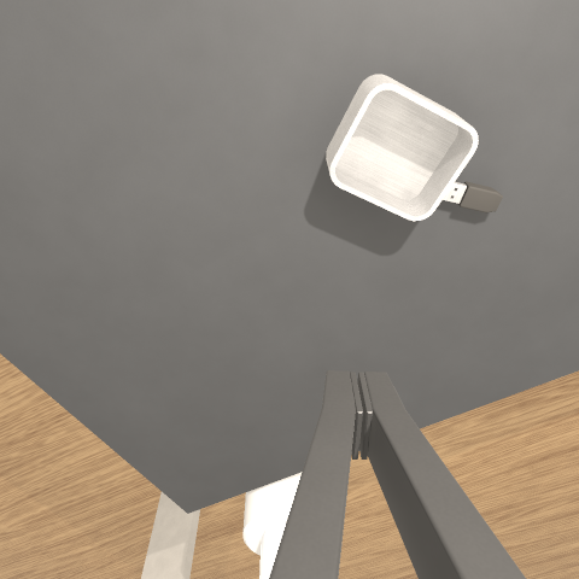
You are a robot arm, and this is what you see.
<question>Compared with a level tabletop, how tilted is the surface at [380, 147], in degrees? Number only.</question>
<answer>0</answer>
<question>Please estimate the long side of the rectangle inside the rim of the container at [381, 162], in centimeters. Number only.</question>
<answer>6.4</answer>
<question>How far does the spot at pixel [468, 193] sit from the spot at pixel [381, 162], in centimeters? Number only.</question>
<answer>5.9</answer>
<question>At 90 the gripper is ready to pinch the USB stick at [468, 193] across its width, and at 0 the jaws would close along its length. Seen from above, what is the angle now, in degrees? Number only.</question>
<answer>12</answer>
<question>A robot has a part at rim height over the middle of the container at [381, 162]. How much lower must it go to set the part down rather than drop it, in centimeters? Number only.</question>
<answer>2.6</answer>
